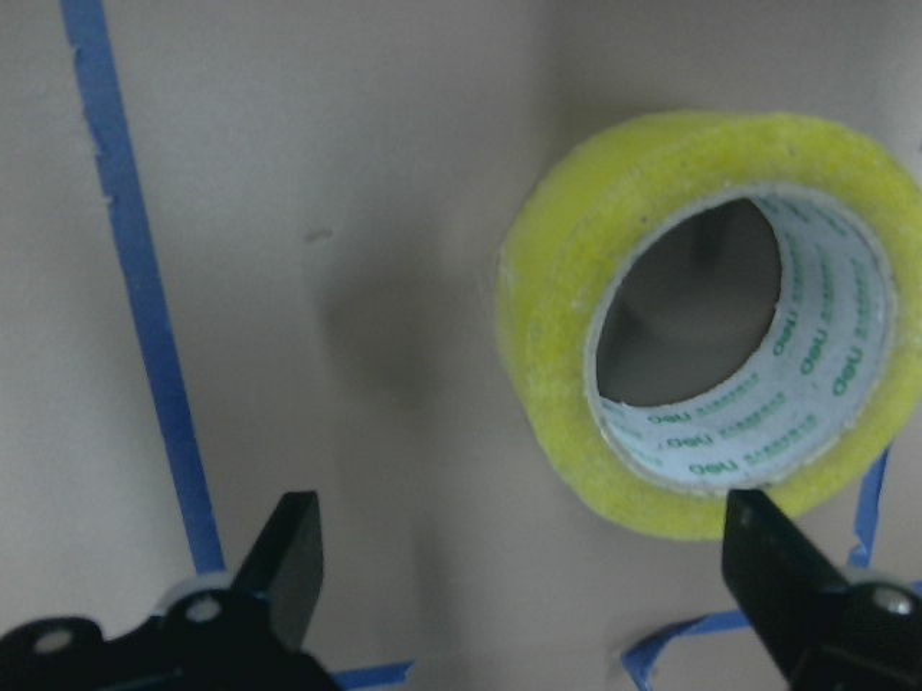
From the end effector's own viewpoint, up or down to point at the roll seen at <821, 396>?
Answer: Up
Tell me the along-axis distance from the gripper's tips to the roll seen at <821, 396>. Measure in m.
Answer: About 0.038 m
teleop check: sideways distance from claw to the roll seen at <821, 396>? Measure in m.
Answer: 0.087 m to the right
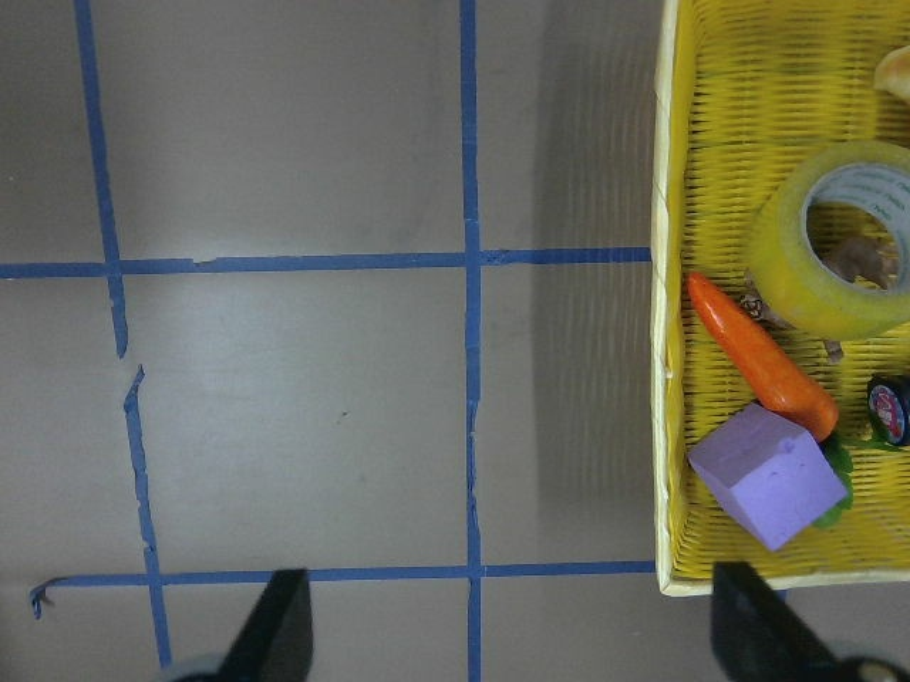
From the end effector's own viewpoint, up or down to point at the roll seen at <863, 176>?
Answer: Up
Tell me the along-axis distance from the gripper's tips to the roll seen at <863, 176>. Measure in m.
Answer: About 0.249 m
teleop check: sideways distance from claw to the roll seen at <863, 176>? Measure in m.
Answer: 0.228 m to the right
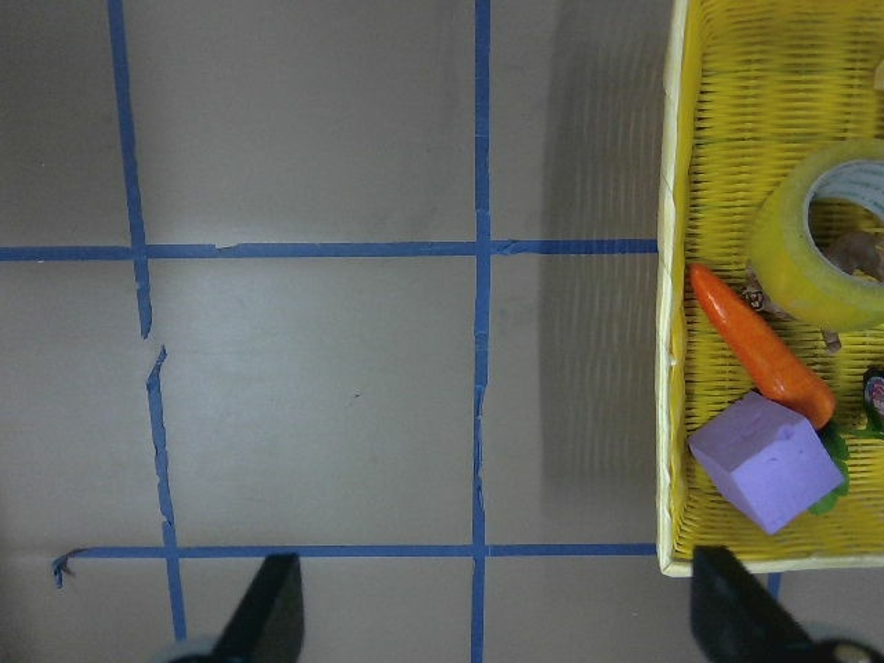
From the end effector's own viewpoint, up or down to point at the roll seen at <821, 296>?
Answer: Up
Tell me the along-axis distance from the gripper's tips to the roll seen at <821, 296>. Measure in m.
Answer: About 0.222 m
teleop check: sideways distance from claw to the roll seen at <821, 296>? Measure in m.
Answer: 0.205 m to the right
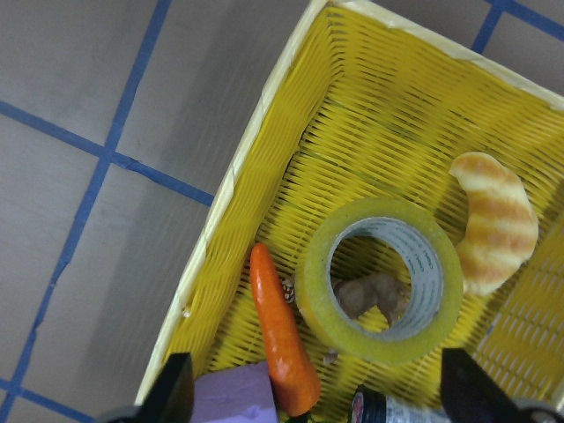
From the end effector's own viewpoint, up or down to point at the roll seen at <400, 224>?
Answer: Up
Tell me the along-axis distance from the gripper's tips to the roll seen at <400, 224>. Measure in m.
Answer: About 0.131 m
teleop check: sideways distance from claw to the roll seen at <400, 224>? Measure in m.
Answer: 0.069 m to the right
